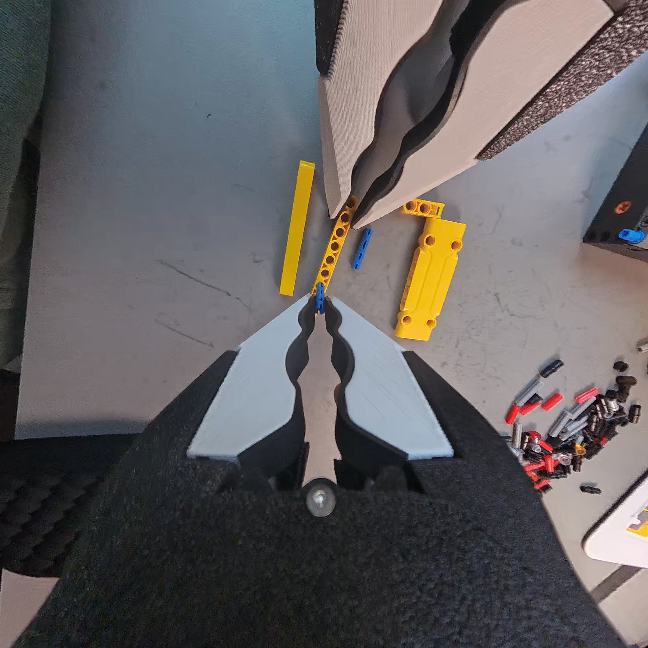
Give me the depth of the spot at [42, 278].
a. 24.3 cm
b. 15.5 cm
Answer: b
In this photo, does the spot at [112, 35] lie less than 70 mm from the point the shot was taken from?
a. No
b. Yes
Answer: a
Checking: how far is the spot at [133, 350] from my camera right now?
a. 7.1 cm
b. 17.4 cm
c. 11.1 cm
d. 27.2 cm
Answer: b
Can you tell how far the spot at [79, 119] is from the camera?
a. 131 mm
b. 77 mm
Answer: a
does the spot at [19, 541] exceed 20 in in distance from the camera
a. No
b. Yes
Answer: a
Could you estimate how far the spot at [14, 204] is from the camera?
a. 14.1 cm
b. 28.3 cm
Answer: a
